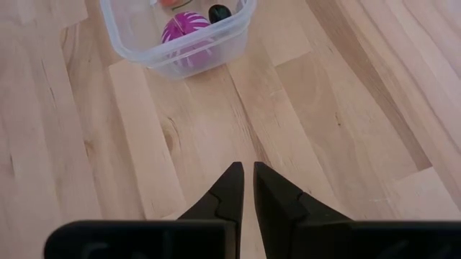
The left/right displacement of the pink ball at column 188, row 21 relative to the tool tip is 51 millimeters left.
For the arm to point straight at the pink ball at column 188, row 21, its up/down shift in the gripper's own frame is 76 millimeters up.
